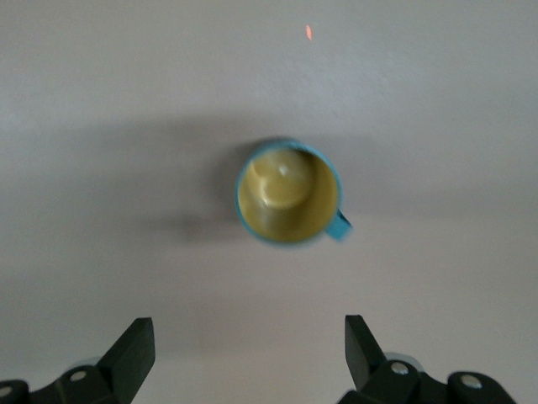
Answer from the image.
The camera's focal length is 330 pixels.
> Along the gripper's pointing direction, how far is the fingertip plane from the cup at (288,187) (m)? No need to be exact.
0.18
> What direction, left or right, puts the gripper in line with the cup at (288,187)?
right
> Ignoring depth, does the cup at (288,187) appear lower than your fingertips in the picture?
no
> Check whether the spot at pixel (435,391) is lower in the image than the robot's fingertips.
yes
